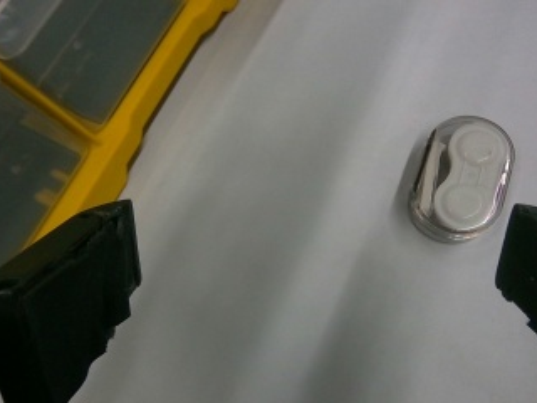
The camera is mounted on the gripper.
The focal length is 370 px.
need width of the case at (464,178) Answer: 4.1 centimetres
